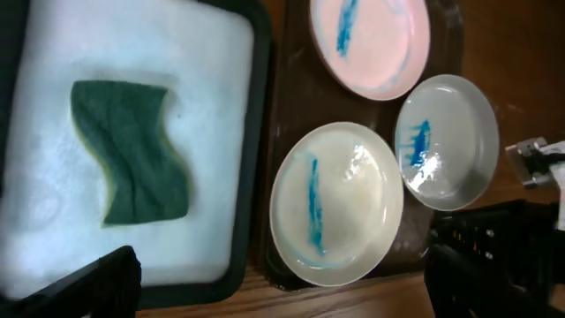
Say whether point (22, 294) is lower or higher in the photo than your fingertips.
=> In the photo, point (22, 294) appears lower than the fingertips.
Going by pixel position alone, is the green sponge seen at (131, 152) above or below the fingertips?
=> In the photo, the green sponge seen at (131, 152) is above the fingertips.
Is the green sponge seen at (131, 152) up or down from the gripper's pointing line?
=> The gripper should go down.
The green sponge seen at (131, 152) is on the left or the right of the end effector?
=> Looks like left.
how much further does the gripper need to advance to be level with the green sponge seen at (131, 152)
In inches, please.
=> The green sponge seen at (131, 152): 5.4 inches.
